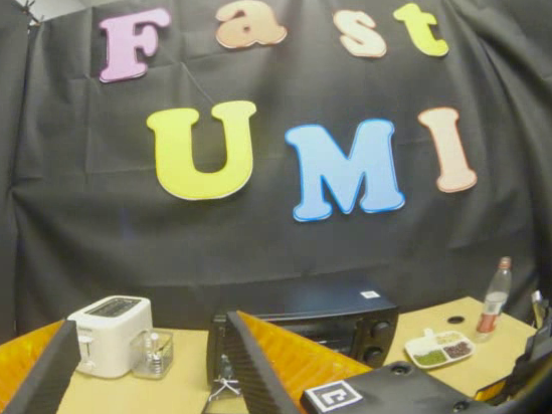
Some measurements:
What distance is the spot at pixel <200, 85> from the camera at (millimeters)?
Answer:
996 mm, roughly.
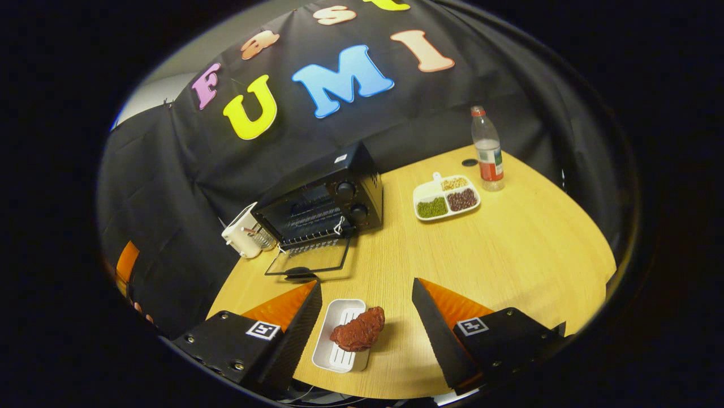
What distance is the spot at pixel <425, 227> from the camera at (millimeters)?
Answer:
380 mm, roughly.
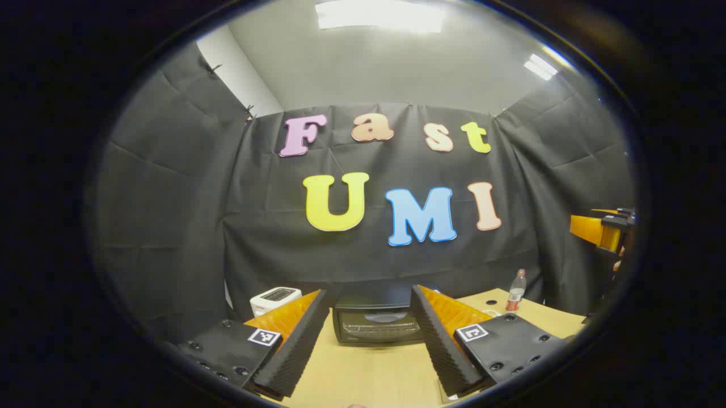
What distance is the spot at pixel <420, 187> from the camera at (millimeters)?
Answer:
945 mm, roughly.
